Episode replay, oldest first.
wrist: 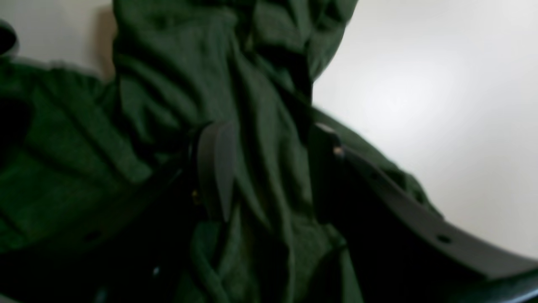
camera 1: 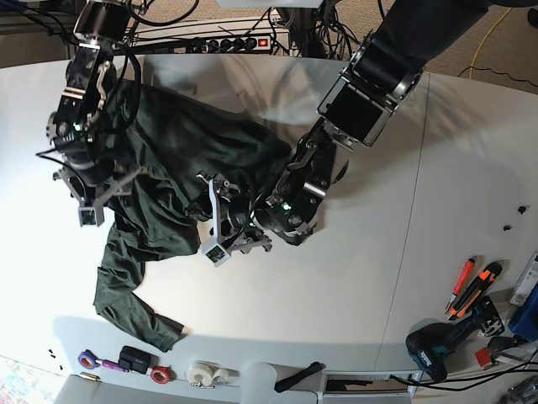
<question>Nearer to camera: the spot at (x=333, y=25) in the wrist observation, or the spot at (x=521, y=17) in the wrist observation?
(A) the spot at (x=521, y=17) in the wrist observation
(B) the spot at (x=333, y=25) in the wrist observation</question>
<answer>B</answer>
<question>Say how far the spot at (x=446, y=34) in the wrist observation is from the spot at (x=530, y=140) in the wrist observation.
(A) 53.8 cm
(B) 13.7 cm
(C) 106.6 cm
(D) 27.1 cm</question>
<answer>B</answer>
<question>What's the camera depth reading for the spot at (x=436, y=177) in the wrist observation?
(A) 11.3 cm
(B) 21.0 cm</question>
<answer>B</answer>
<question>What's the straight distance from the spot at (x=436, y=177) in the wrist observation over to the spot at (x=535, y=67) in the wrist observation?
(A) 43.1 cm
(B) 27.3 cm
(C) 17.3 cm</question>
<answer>C</answer>
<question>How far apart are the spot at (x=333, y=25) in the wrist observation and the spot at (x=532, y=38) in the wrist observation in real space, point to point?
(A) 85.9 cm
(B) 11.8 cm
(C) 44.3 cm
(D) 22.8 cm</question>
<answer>D</answer>
